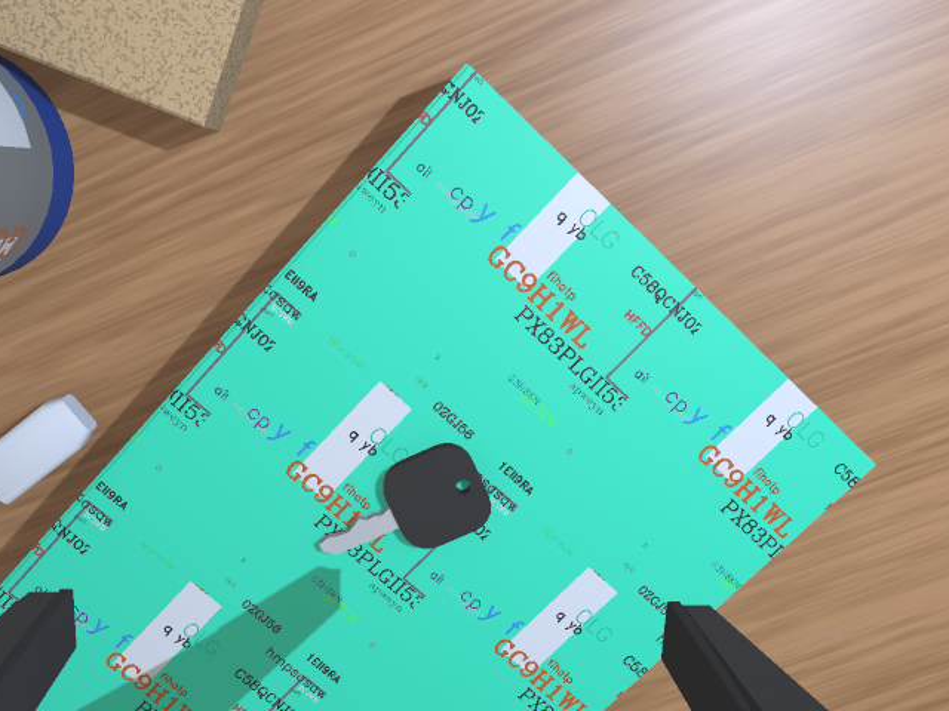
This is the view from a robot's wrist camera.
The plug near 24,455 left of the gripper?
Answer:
Yes
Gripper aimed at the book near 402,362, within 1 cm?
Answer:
No
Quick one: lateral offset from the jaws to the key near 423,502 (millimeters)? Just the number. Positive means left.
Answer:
-13
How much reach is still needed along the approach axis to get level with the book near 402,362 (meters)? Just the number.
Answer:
0.09
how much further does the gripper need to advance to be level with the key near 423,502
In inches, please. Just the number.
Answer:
4
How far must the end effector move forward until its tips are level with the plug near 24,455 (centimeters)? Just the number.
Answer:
11
